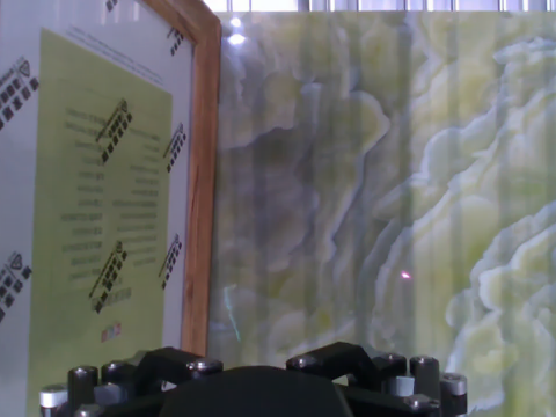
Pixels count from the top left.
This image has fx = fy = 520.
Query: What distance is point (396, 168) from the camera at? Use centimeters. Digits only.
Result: 42.4
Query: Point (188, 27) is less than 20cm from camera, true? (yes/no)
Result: no
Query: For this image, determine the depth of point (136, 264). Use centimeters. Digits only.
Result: 31.4
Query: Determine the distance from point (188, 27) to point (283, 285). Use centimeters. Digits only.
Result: 20.8
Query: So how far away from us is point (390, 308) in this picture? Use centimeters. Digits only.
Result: 42.4
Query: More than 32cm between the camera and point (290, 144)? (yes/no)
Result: yes
